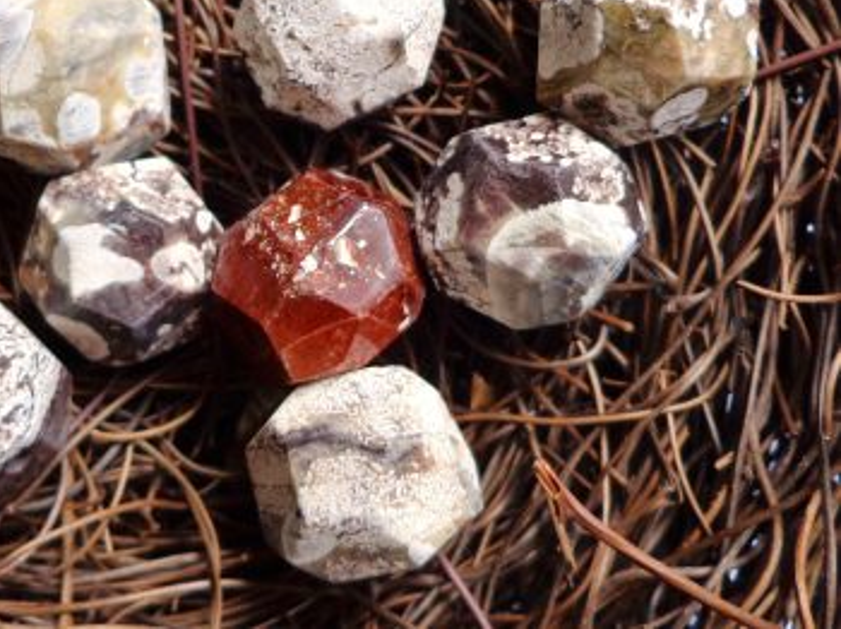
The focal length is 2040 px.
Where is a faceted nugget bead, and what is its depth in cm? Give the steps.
Location: (361, 476)
Endpoints: (255, 498), (469, 452)
Apparent span = √((469 - 255)² + (498 - 452)²) = 219 px
Actual span ≈ 1.9 cm
Depth = focal length × actual span / apparent span = 2040 × 1.9 / 219 = 17.7 cm
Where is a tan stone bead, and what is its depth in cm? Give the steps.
Location: (527, 222)
Endpoints: (416, 226), (645, 214)
Apparent span = √((645 - 416)² + (226 - 214)²) = 229 px
Actual span ≈ 2.0 cm
Depth = focal length × actual span / apparent span = 2040 × 2.0 / 229 = 17.8 cm
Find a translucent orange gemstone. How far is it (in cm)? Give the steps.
Location: (318, 279)
Endpoints: (246, 354), (392, 200)
Apparent span = √((392 - 246)² + (354 - 200)²) = 212 px
Actual span ≈ 1.9 cm
Depth = focal length × actual span / apparent span = 2040 × 1.9 / 212 = 18.3 cm
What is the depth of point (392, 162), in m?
0.197
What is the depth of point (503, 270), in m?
0.181
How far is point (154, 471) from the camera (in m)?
0.193
